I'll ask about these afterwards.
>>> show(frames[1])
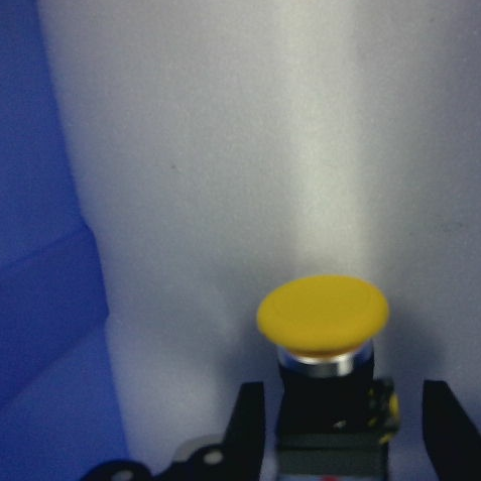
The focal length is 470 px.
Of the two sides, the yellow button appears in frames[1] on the right.
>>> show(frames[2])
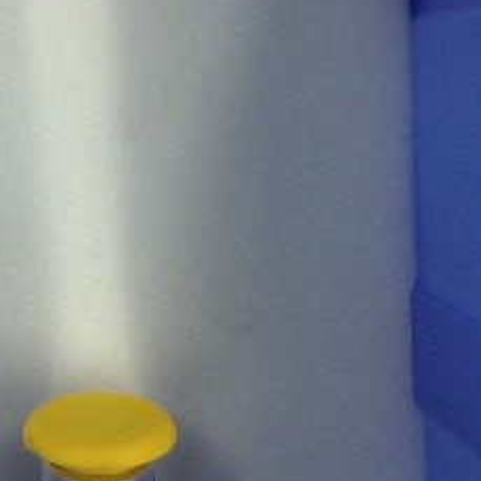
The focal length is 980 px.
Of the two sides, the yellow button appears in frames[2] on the left.
